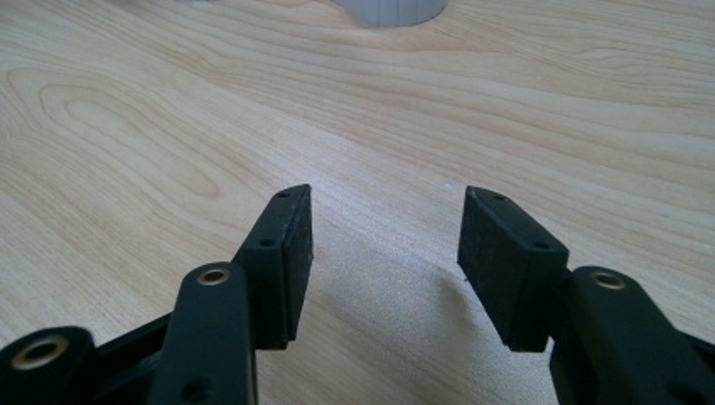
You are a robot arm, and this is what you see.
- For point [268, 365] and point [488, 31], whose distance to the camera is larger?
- Point [488, 31]
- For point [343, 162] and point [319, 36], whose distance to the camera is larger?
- Point [319, 36]
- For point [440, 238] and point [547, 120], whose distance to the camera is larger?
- Point [547, 120]
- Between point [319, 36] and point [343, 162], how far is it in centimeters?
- 8.8cm
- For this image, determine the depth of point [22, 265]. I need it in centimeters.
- 12.5cm
